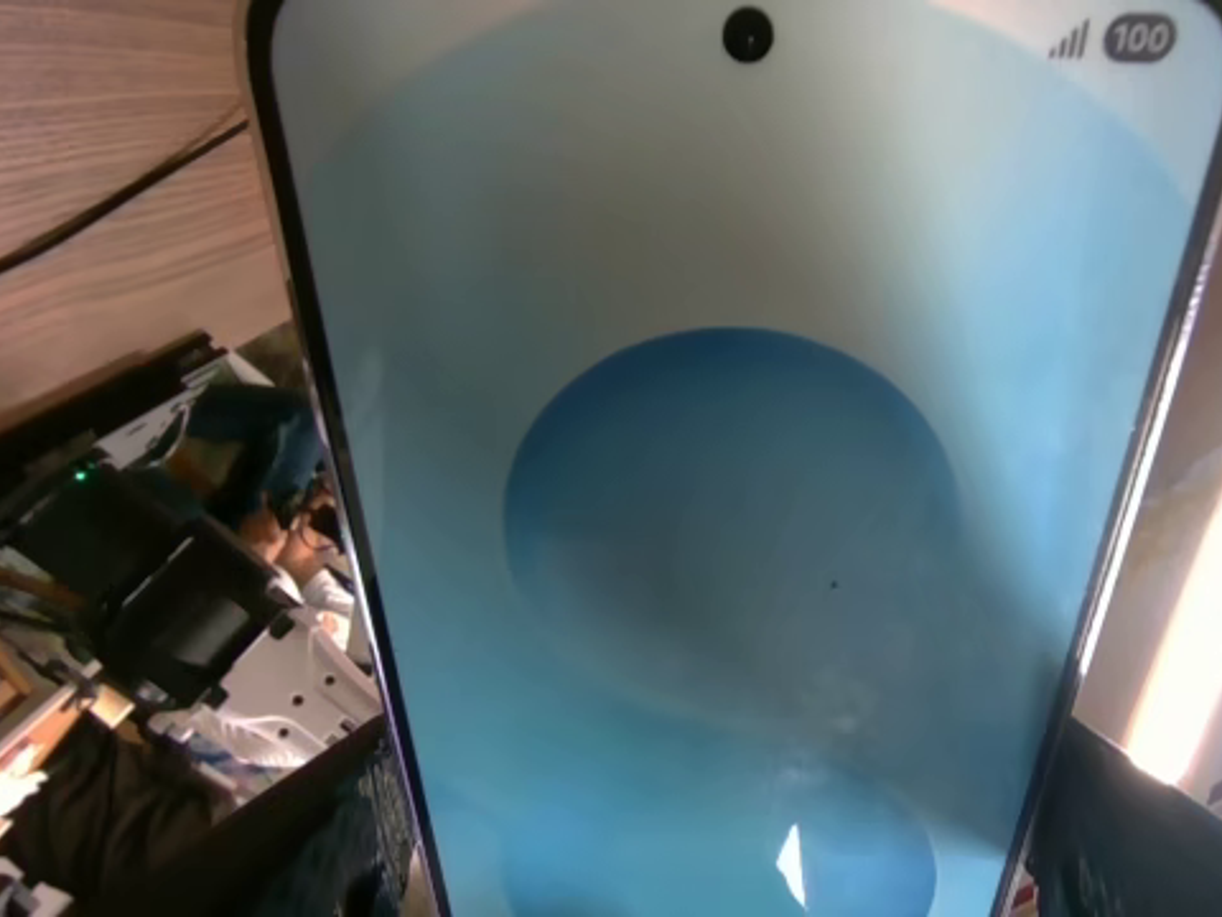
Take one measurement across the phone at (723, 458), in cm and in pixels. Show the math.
Actual size: about 7.2 cm
Opposite edges: (334, 458), (1144, 458)
Apparent size = 1144 - 334 = 810 px
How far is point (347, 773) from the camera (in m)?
0.077
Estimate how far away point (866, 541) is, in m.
0.078
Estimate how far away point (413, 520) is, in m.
0.077
